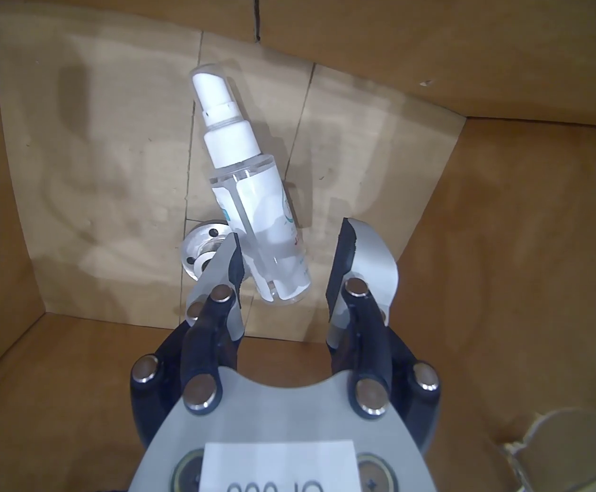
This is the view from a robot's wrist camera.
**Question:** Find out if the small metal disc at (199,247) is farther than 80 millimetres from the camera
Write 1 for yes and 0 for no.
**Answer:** 1

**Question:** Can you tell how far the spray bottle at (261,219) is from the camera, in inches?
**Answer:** 4.9 inches

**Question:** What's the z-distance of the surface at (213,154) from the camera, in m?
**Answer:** 0.120 metres

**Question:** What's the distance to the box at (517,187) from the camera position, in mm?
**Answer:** 119 millimetres

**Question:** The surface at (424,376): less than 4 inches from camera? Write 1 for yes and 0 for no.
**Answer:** 1

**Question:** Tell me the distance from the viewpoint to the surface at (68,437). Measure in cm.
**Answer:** 12.1 centimetres

